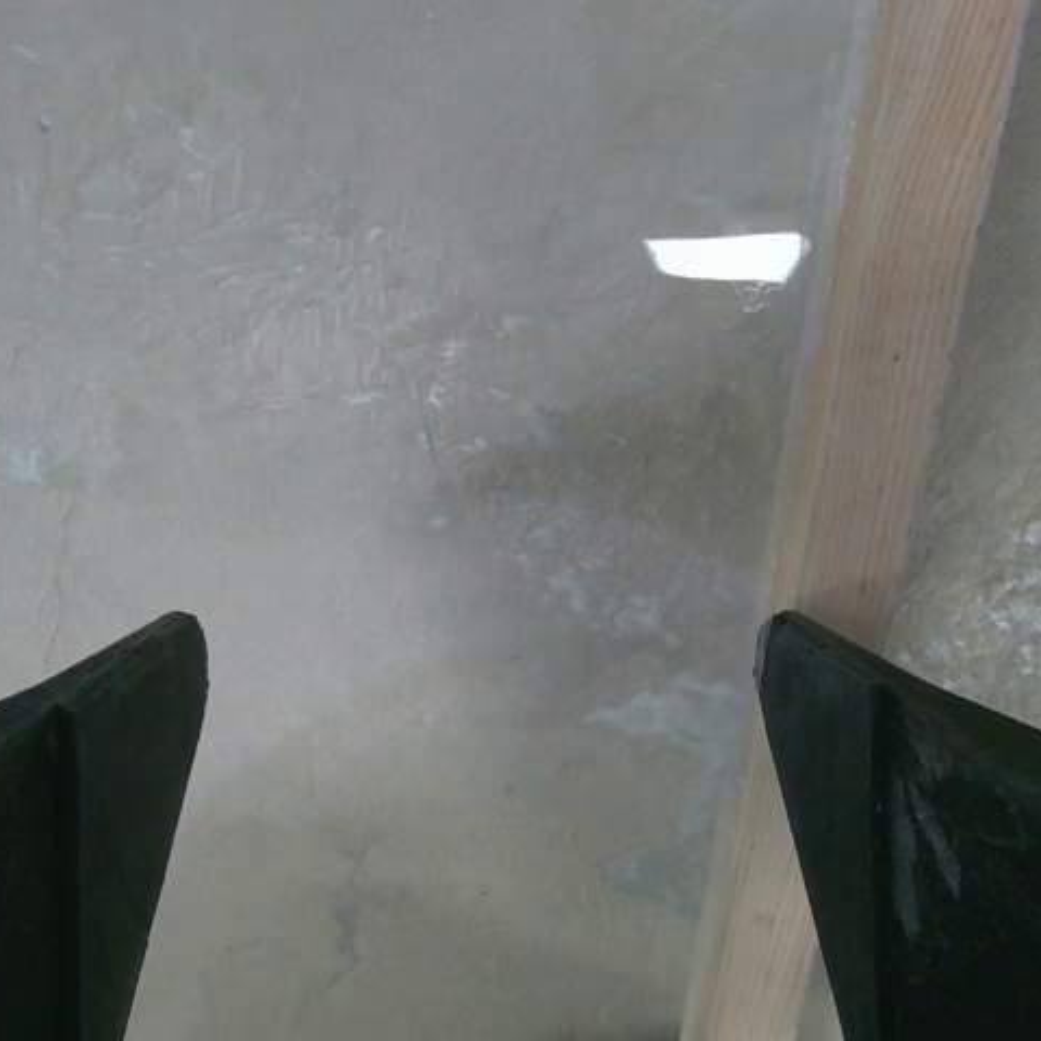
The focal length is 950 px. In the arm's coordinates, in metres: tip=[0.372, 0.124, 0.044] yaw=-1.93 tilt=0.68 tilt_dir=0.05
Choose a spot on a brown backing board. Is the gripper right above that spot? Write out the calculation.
Brown backing board: pixel (879, 395)
Spot straight below the gripper: (538, 569)
Gap right in the image ≈ 0.057 m
Gap up in the image ≈ 0.037 m
Image right, in the arm's axes = (cos(yaw), sin(yaw)) = (cos(-1.93), sin(-1.93)) = (-0.352, -0.936)
Image up, in the arm's axes = (-sin(yaw), cos(yaw)) = (0.936, -0.352)
Move = gap right × image right + gap up × image up = 0.057 × (-0.352, -0.936) + 0.037 × (0.936, -0.352) = (0.015, -0.066) m
Target = tip + move = (0.372, 0.124) + (0.015, -0.066) = (0.387, 0.058) m
Length of the move = √(0.015² + (-0.066)²) = 0.068 m
Lined up (within 0.02 m)? 0.068 ≥ 0.02, so no
